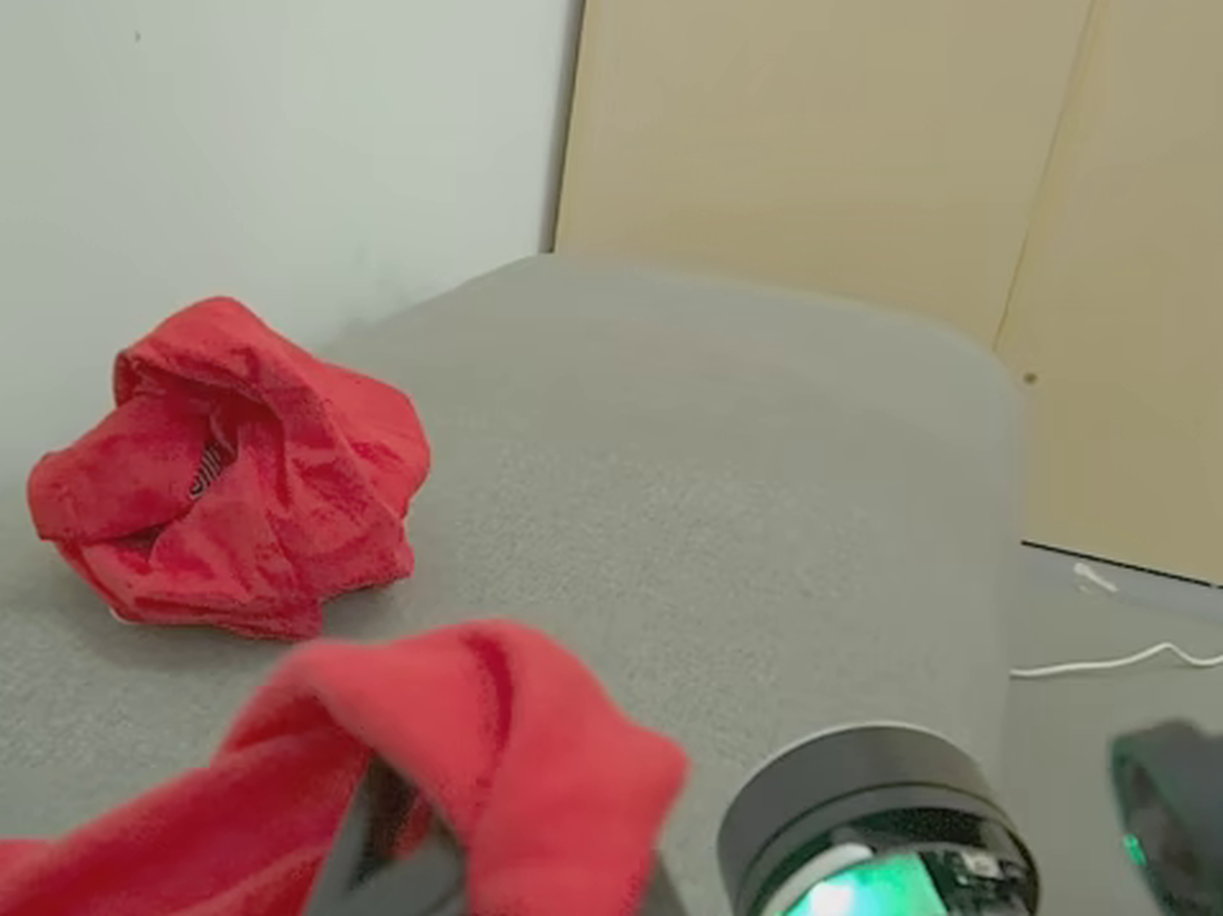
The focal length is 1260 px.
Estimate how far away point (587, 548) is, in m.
0.626
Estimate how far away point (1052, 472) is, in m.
1.371
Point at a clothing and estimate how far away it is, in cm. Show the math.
Location: (221, 507)
Endpoints: (115, 395), (366, 585)
Span in the image = √((366 - 115)² + (585 - 395)²) = 315 px
Real span ≈ 13.0 cm
Depth = focal length · real span / span in the image = 1260 · 13.0 / 315 = 52.0 cm
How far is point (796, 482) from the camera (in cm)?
73.6
